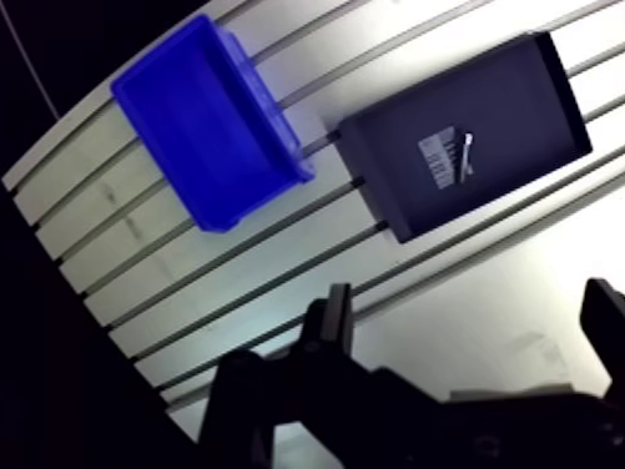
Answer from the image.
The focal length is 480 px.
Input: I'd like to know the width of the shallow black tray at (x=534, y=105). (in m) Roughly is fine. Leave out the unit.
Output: 0.13
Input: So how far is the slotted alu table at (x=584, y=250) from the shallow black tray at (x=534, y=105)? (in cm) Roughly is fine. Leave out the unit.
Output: 17
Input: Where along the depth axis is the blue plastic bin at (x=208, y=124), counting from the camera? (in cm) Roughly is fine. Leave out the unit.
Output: 42
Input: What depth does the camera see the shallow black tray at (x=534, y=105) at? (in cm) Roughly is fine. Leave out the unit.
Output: 43
